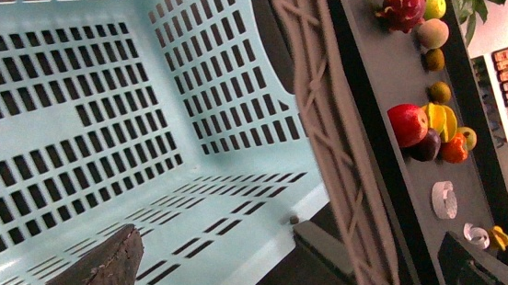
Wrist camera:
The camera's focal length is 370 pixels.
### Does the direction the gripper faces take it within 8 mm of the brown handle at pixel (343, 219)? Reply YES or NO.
NO

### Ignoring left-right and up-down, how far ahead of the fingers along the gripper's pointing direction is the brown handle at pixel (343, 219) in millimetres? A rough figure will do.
11 mm

